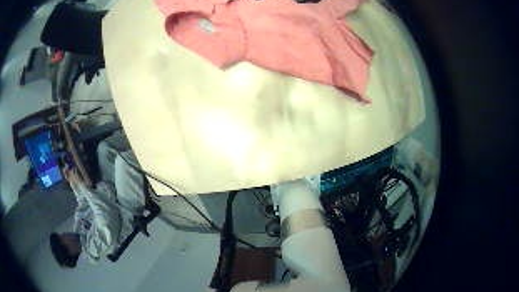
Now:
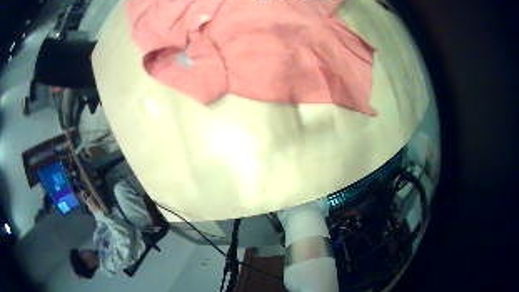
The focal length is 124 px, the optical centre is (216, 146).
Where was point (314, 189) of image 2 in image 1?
[311, 164]
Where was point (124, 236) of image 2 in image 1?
[106, 213]
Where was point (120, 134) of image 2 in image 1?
[122, 94]
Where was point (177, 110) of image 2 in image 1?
[190, 71]
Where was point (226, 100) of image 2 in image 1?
[241, 66]
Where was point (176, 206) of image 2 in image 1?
[170, 177]
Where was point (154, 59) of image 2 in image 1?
[175, 21]
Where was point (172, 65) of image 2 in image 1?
[194, 29]
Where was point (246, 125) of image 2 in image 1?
[256, 92]
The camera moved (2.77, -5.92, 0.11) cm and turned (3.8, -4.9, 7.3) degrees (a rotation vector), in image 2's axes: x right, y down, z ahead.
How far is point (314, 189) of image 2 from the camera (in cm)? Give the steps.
In image 1: (311, 164)
Lens distortion: too large to triangulate
Estimated depth ≈ 20.0 cm
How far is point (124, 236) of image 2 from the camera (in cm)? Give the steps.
In image 1: (106, 213)
Lens distortion: too large to triangulate
Estimated depth ≈ 69.0 cm
